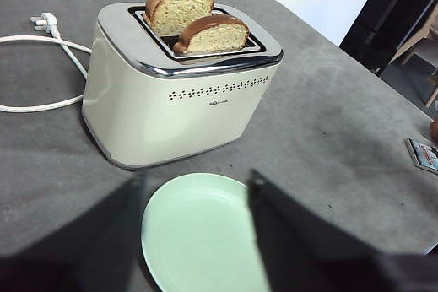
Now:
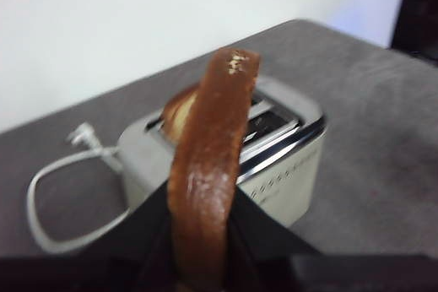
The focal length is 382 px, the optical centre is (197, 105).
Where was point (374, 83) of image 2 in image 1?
[317, 67]
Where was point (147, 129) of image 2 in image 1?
[128, 11]
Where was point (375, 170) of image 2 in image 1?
[300, 127]
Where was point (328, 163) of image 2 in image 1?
[264, 112]
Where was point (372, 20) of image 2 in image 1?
[327, 26]
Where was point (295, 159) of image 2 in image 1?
[249, 77]
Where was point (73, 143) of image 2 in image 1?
[36, 25]
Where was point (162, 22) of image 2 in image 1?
out of view
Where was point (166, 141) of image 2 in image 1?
[146, 24]
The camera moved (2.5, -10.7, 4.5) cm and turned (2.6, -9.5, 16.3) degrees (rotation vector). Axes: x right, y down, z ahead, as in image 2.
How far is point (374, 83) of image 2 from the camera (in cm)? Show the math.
In image 1: (317, 67)
Lens distortion: small
Without the rotation = (317, 67) rotated by (-2.6, 9.5, -16.3) degrees = (375, 39)
Disparity in y = 39 - 83 = -44 px
Pixels from centre = 39 - 105 = -66 px
Depth = (focal length * move down - pixels from centre * move ahead) / disparity = (382 * (-10.7) - (-66) * 4.5) / (-44) = (-4087.4 - (-297)) / (-44) = -3790.4 / (-44) = 86.1 cm
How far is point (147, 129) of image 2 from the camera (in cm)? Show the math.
In image 1: (128, 11)
Lens distortion: small
Without the rotation = (128, 11) rotated by (-2.6, 9.5, -16.3) degrees = (171, 44)
Disparity in y = 44 - 129 = -85 px
Pixels from centre = 44 - 105 = -61 px
Depth = (focal length * move down - pixels from centre * move ahead) / disparity = (382 * (-10.7) - (-61) * 4.5) / (-85) = (-4087.4 - (-274.5)) / (-85) = -3812.9 / (-85) = 44.9 cm
